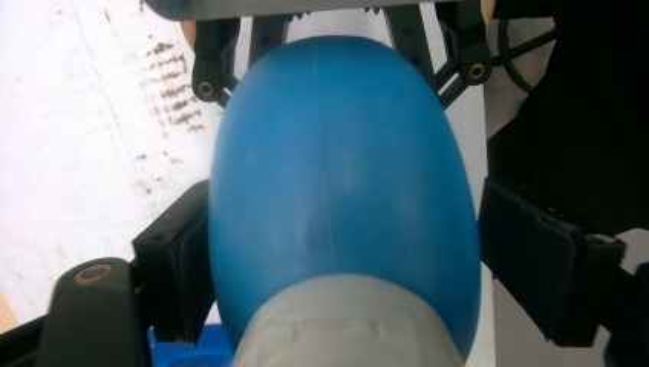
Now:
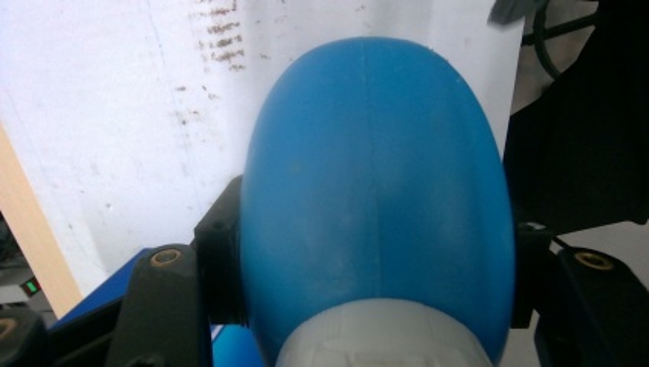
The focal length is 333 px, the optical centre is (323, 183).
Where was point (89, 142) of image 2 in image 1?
[52, 225]
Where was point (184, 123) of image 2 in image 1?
[149, 192]
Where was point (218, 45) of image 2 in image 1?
[173, 108]
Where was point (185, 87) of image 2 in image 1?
[146, 155]
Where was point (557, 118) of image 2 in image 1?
[539, 132]
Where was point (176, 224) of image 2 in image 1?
hidden
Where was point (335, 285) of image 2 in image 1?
moved
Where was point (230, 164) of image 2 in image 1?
hidden
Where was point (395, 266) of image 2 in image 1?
moved
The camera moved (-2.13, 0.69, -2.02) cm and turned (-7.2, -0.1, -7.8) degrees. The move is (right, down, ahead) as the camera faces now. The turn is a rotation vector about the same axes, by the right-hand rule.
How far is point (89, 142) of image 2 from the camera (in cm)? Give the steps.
Same point in image 1: (52, 225)
Lens distortion: small
Corrected for the turn = (52, 225) rotated by (7.2, 0.1, 7.8) degrees = (53, 146)
Disparity in x = 53 - 89 = -36 px
Pixels from centre = 53 - 323 = -270 px
Depth = (focal length * move right - pixels from centre * move ahead) / disparity = (333 * (-2.13) - (-270) * (-2.02)) / (-36) = (-709.29 - 545.4) / (-36) = -1254.69 / (-36) = 34.9 cm
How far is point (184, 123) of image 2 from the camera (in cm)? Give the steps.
Same point in image 1: (149, 192)
Lens distortion: small
Corrected for the turn = (149, 192) rotated by (7.2, 0.1, 7.8) degrees = (151, 126)
Disparity in x = 151 - 184 = -33 px
Pixels from centre = 151 - 323 = -172 px
Depth = (focal length * move right - pixels from centre * move ahead) / disparity = (333 * (-2.13) - (-172) * (-2.02)) / (-33) = (-709.29 - 347.44) / (-33) = -1056.73 / (-33) = 32.0 cm
